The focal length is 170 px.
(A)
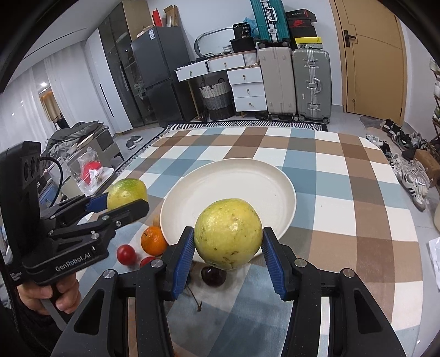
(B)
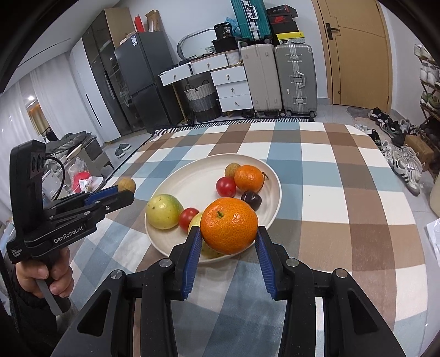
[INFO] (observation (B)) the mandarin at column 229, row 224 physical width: 0.045 meters
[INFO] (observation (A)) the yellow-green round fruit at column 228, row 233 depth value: 0.102 meters
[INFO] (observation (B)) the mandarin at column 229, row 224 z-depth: 0.118 meters
